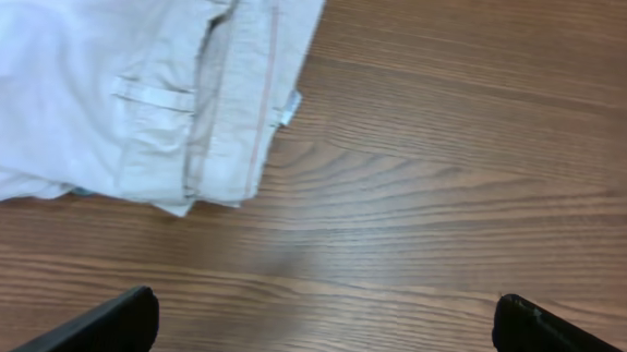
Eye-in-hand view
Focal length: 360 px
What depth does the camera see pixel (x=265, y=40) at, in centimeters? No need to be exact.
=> 27 cm.
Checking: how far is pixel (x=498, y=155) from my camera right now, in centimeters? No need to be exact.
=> 35 cm.
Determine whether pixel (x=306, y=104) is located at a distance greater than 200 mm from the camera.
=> Yes.
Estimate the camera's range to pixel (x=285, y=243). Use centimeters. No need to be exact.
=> 31 cm.
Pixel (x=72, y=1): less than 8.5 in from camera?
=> No.
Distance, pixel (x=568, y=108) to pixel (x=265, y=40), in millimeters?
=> 332 mm.
